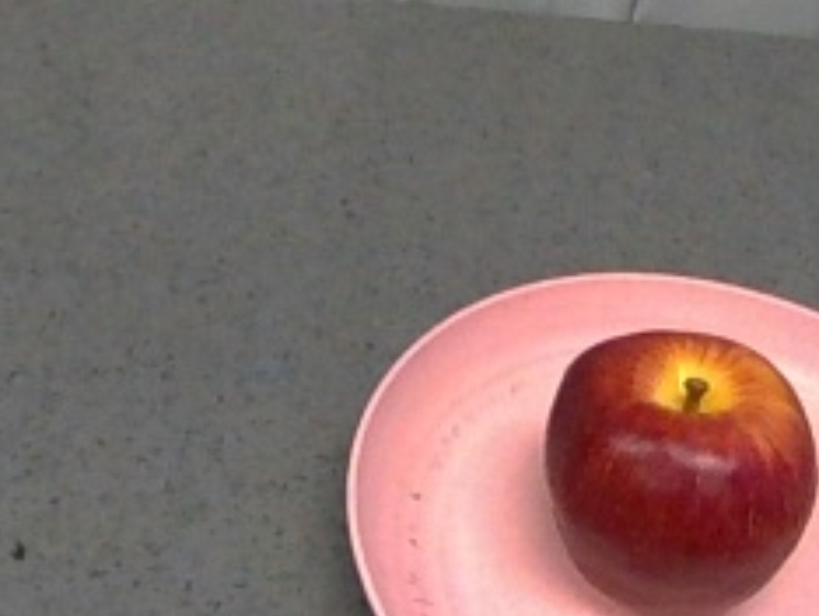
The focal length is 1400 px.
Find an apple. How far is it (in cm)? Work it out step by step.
Location: (680, 442)
Opposite edges: (547, 476), (817, 476)
Size in pixels = 817 - 547 = 270 px
Physical size ≈ 7.5 cm
Distance = focal length * physical size / size in pixels = 1400 * 7.5 / 270 = 38.9 cm
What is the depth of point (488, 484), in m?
0.46
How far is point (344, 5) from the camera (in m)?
0.75
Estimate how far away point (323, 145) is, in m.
0.63
